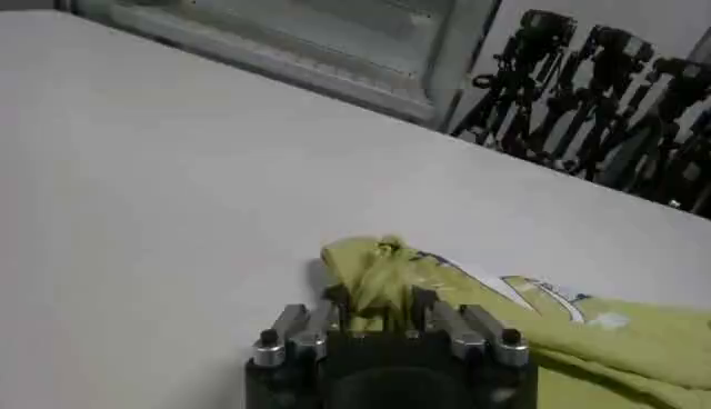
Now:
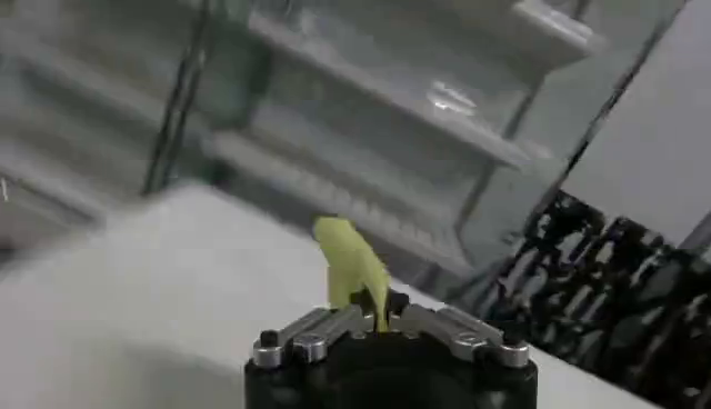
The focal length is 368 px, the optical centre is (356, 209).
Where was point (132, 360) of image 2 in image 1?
out of view
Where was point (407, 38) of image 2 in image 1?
out of view
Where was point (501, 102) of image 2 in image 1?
out of view
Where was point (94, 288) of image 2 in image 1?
out of view
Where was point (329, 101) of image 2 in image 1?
out of view
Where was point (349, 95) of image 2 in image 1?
out of view
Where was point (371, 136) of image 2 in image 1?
out of view
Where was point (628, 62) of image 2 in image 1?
out of view
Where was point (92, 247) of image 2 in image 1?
out of view
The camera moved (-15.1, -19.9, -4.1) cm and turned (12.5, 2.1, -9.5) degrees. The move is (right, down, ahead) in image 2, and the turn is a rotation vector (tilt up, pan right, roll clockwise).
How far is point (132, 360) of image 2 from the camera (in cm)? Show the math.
In image 1: out of view, so can't triangulate
Estimated depth ≈ 29.8 cm
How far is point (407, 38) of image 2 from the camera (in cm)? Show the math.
In image 1: out of view, so can't triangulate
Estimated depth ≈ 134.5 cm
